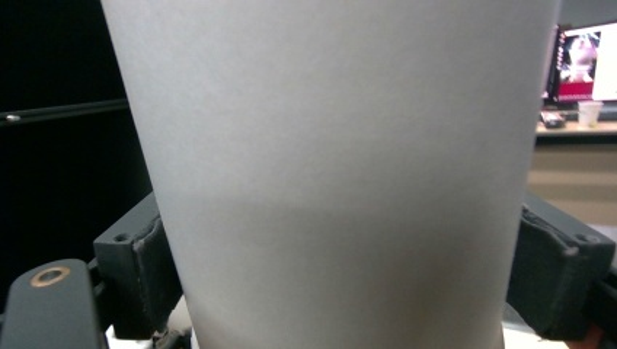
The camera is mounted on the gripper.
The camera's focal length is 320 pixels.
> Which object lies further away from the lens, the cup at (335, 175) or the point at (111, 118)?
point at (111, 118)
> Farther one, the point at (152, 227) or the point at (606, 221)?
point at (606, 221)
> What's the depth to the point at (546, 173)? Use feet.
4.5
